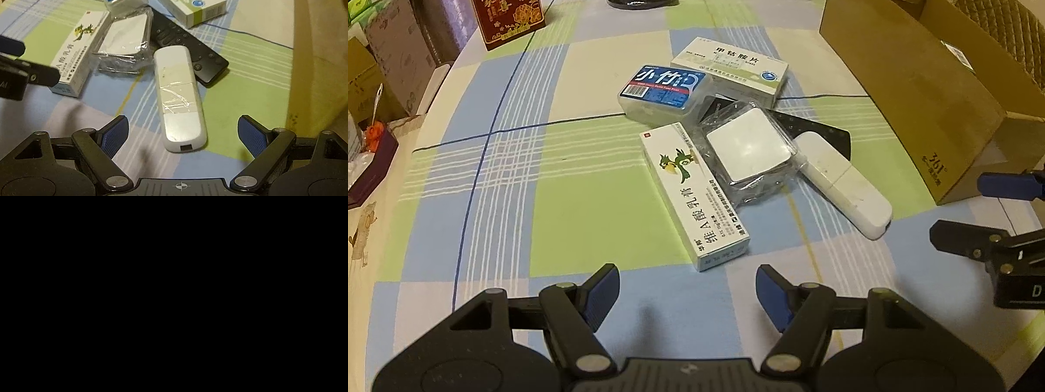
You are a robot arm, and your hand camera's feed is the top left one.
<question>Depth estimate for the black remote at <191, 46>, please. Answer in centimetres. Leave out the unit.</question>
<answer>25.4</answer>
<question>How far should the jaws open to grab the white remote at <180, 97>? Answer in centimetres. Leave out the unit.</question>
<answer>4.0</answer>
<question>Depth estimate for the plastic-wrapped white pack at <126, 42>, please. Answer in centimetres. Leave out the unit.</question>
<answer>23.0</answer>
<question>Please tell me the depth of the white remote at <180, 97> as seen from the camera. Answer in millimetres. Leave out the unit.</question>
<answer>202</answer>
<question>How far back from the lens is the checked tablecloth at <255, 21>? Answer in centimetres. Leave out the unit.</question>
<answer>31.2</answer>
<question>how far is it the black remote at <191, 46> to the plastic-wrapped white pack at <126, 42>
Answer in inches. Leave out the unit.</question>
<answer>2.9</answer>
